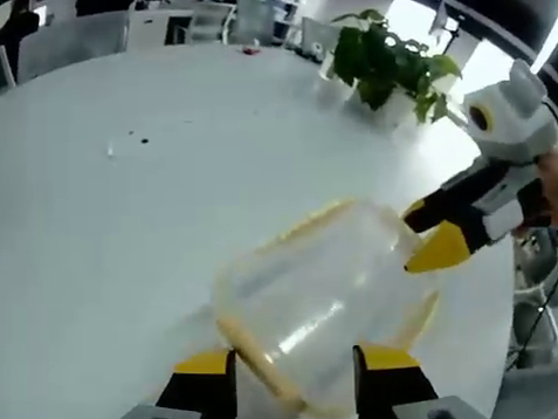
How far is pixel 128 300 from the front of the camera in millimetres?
163

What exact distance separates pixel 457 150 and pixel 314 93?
70.5 cm

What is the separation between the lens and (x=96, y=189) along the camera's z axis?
0.727 ft

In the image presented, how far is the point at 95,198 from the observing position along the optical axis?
0.213 meters

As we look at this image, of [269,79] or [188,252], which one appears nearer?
[188,252]

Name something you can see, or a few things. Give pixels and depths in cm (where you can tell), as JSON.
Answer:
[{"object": "potted plant", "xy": [388, 62], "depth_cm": 46.1}, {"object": "white table", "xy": [90, 245], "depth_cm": 18.0}, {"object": "clear plastic container", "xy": [319, 297]}]

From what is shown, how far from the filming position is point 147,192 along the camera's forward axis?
240 millimetres

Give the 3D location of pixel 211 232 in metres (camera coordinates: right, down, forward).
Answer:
(-0.065, 0.021, 0.231)

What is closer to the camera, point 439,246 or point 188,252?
point 439,246

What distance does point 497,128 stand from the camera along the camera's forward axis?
0.130m

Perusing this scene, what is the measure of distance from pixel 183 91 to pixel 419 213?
45.1 centimetres

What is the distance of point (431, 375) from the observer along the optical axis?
7.11 inches

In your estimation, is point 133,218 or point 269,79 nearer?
point 133,218

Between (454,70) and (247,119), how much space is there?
553 millimetres

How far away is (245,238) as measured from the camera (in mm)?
238

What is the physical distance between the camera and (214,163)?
30.0 centimetres

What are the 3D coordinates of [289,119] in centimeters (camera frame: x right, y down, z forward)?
(1.8, -16.8, 44.4)

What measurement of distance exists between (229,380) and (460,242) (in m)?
0.164
